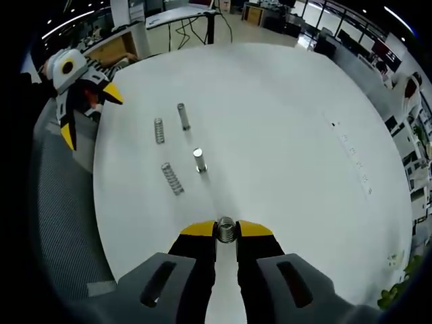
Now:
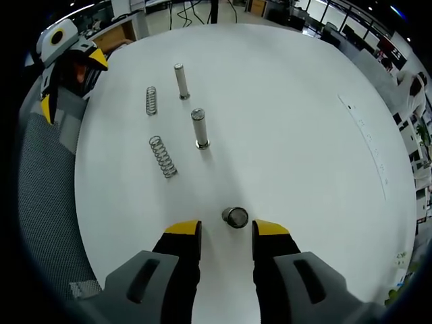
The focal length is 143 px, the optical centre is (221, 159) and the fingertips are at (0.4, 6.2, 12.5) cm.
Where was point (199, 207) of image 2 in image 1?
[201, 216]
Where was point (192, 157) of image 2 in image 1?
[194, 178]
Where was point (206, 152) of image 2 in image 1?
[205, 175]
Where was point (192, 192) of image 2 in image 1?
[195, 205]
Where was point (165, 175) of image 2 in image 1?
[174, 192]
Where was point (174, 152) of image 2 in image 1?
[180, 175]
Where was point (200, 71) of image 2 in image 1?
[199, 102]
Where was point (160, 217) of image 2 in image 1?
[172, 224]
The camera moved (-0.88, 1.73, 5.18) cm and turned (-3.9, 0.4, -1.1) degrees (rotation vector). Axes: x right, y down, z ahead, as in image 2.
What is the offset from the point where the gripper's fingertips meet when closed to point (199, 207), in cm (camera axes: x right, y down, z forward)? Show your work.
Match in image 1: (201, 216)
Lens distortion: small
Corrected for the turn = (201, 216) rotated by (3.9, -0.4, 1.1) degrees = (200, 205)
Disparity in y = 205 - 207 = -2 px, too small to triangulate
Depth ≈ 14.2 cm
Right of the camera ≈ -2.3 cm
Down from the camera ≈ 5.0 cm
From the fingertips = (right, down, depth) - fingertips = (-2.3, 5.0, 14.2) - (0.4, 6.2, 12.5) = (-2.7, -1.2, 1.7) cm
If I closed now, would that point be between the fingertips? no
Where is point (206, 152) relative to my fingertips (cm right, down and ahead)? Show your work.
Match in image 1: (205, 175)
Lens distortion: small
Corrected for the turn = (205, 175) rotated by (3.9, -0.4, 1.1) degrees = (204, 165)
Disparity in y = 165 - 152 = 13 px
Pixels from centre = 165 - 159 = 6 px
Depth = (focal length · move down - pixels from centre · move ahead) / disparity = (143 · 1.73 - 6 · 5.18) / 13 = (247.39 - 31.08) / 13 = 216.31 / 13 = 16.6 cm
Right of the camera = (x - centre x) · depth / focal length = (206 - 221) · 16.6 / 143 = -1.7 cm
Down from the camera = (y - centre y) · depth / focal length = (152 - 159) · 16.6 / 143 = -0.8 cm
From the fingertips = (right, down, depth) - fingertips = (-1.7, -0.8, 16.6) - (0.4, 6.2, 12.5) = (-2.1, -7.0, 4.1) cm
If I closed now, would that point be between the fingertips? no
